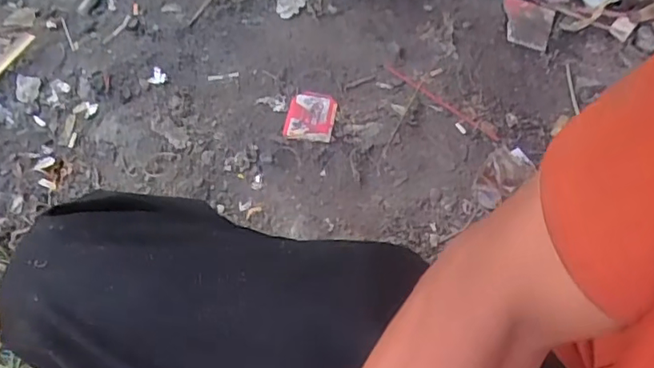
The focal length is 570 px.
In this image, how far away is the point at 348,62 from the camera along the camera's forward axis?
3.328ft

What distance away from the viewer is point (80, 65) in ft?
3.404

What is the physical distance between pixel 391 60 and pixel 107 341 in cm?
79.3

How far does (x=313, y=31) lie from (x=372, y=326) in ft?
2.702

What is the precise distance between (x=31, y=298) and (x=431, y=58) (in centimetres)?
83.3

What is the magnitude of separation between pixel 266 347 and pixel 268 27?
84.9cm

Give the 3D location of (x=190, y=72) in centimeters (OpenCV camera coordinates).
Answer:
(-24.4, -19.9, 101.7)

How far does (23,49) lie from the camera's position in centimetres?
106.1

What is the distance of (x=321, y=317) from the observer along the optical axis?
0.338 m

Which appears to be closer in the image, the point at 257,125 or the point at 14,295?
the point at 14,295

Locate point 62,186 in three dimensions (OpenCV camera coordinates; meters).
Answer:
(-0.404, 0.004, 0.867)

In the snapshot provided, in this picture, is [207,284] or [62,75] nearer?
[207,284]

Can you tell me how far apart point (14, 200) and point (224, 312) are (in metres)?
0.661

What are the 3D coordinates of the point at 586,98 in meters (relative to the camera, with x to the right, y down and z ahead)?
(0.447, -0.148, 0.990)

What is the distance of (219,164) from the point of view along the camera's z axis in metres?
0.879

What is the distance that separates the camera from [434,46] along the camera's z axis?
1046 mm

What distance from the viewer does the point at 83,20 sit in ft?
3.768

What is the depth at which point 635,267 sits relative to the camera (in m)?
0.201

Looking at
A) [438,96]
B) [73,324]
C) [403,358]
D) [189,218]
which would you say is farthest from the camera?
[438,96]

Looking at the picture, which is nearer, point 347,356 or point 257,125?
point 347,356

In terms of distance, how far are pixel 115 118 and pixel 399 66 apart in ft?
1.626

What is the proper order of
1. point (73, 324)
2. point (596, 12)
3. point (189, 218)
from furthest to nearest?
point (596, 12), point (189, 218), point (73, 324)

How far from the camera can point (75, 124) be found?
0.949 m
